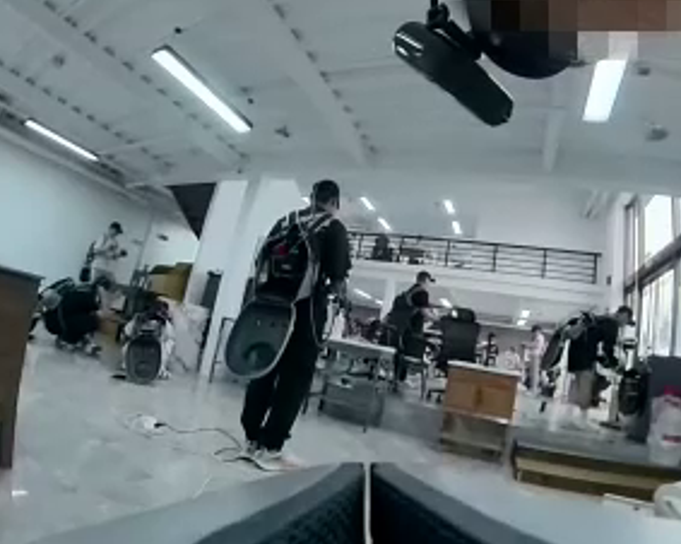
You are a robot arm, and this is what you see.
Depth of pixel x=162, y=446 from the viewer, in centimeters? 176.3 centimeters.
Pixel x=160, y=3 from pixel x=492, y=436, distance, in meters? 4.466 meters.
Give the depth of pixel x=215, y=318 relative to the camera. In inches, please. 165.6 inches.
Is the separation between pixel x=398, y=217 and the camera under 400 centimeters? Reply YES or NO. NO.
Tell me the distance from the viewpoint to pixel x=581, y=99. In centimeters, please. 231.5 centimeters.
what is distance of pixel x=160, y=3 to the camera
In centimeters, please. 231.0 centimeters.
